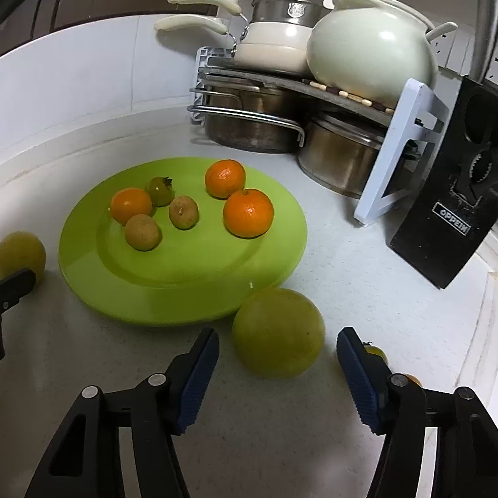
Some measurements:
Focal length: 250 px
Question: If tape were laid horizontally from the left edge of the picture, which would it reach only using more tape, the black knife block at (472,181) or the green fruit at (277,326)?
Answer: the black knife block

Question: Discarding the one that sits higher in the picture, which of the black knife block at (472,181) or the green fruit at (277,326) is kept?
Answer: the green fruit

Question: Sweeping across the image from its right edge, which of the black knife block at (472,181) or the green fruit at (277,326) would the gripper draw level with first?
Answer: the black knife block

